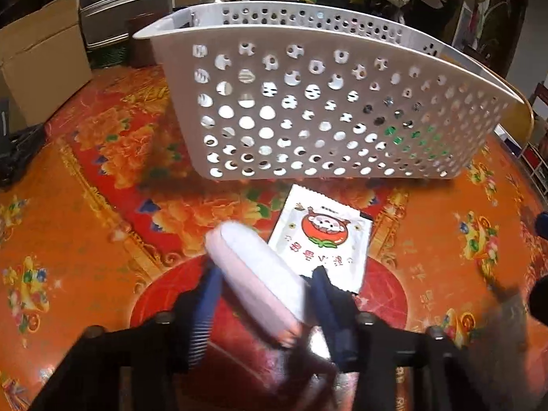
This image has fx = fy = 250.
Operator: What's the minimum gripper opening that fits around the soft pink-white roll? Use a full sentence.
Robot: The soft pink-white roll is roughly 0.032 metres across.
Operator: What's the depth of the flat white sachet in this frame? Use a full sentence.
Robot: Measured from the camera, the flat white sachet is 0.156 metres away.
